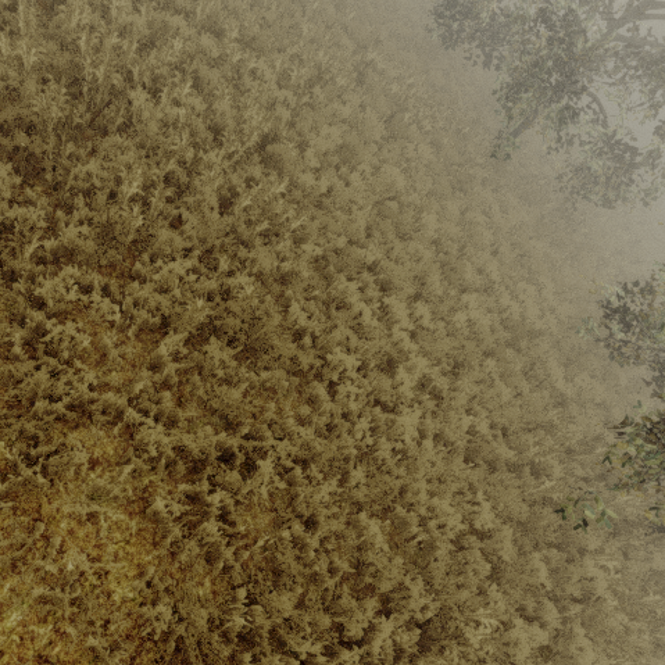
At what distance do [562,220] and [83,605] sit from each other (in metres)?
19.0

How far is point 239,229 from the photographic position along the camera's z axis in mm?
6663

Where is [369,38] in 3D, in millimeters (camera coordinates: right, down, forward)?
(1147, -9542, 15102)

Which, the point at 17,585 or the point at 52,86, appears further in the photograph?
the point at 52,86

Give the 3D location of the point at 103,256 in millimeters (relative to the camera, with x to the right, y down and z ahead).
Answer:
(-2854, -939, 5341)

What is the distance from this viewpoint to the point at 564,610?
754 centimetres

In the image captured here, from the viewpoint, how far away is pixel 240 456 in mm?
5206

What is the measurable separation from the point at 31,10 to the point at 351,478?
8235 millimetres

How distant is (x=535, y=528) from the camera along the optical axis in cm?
785

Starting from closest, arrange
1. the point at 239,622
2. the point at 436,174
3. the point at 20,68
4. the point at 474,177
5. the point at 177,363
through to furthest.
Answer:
the point at 239,622 < the point at 177,363 < the point at 20,68 < the point at 436,174 < the point at 474,177

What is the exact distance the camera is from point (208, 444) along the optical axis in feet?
17.1

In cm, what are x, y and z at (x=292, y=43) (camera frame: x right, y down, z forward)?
(-103, -699, 1109)

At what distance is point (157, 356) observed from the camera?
543 cm

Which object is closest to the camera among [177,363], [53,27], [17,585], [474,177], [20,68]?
[17,585]

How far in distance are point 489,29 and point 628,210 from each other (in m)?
14.5

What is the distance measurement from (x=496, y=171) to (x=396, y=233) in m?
7.70

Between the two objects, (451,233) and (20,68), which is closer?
(20,68)

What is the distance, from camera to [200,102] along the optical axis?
27.6 feet

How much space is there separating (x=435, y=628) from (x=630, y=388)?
11120mm

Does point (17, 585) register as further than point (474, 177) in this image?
No

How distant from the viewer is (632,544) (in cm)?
932

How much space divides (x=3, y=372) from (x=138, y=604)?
2792 mm

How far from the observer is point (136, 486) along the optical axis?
4.67 metres
